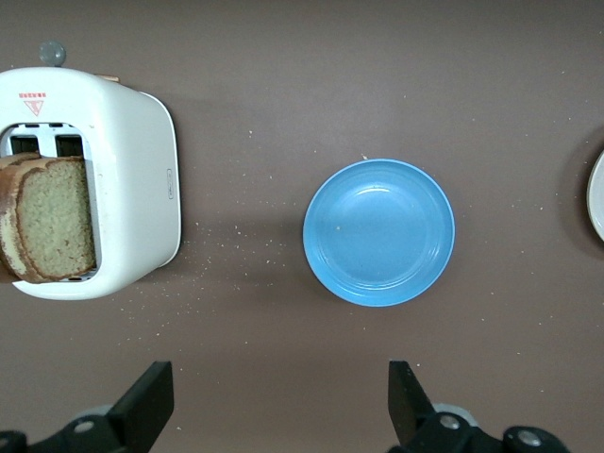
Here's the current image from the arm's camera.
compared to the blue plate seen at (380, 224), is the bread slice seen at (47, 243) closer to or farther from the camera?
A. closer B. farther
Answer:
A. closer
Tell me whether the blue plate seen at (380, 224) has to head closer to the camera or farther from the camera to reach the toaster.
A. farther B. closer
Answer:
B. closer
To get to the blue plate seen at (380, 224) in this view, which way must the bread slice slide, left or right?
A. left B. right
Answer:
B. right
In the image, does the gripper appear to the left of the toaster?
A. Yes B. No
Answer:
B. No
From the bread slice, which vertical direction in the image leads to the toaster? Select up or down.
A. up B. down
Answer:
A. up
